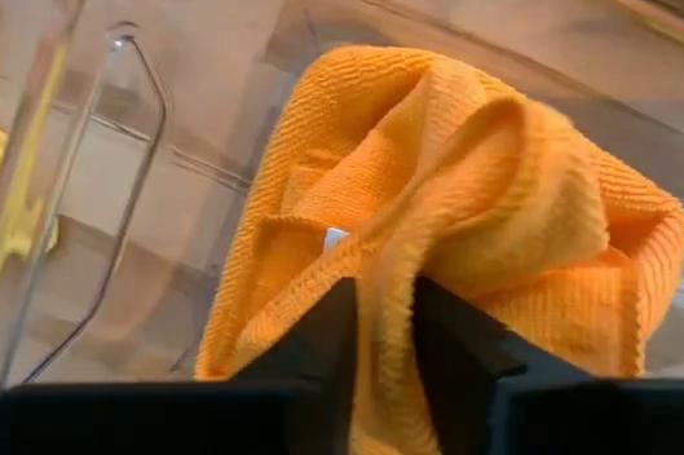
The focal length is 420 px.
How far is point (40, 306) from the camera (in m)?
0.179
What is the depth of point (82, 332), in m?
0.182
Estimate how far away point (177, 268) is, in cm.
17.7
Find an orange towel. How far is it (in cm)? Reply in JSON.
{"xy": [471, 195], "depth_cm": 9.5}
